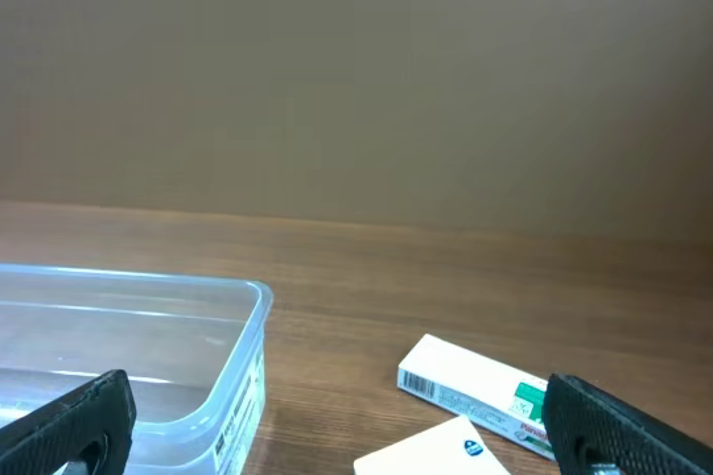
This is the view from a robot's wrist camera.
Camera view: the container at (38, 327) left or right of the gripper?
left
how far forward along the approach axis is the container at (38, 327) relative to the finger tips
It's 19.8 cm.
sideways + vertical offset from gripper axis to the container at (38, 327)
The gripper should go 24.4 cm to the left and 13.2 cm down.
